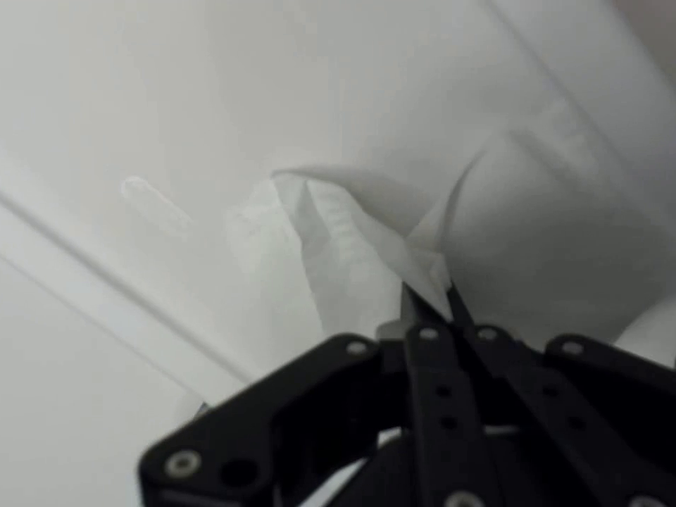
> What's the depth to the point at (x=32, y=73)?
Approx. 17.2 centimeters
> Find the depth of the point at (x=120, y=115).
Approx. 17.7 centimeters
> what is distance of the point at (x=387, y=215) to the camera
Approx. 18.3 centimeters
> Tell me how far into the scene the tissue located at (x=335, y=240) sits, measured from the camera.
Approx. 17.4 centimeters
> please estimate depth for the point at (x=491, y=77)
Approx. 15.9 centimeters
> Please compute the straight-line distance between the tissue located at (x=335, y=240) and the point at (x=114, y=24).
Approx. 9.8 centimeters
